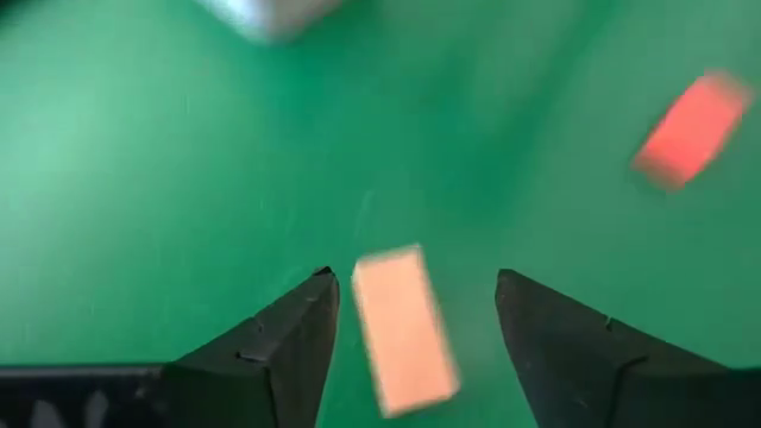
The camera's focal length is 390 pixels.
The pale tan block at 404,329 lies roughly 2.4 in from the fingertips.
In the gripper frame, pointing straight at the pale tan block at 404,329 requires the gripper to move down.
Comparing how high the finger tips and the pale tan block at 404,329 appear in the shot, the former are higher.
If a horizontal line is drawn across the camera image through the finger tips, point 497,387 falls below it.
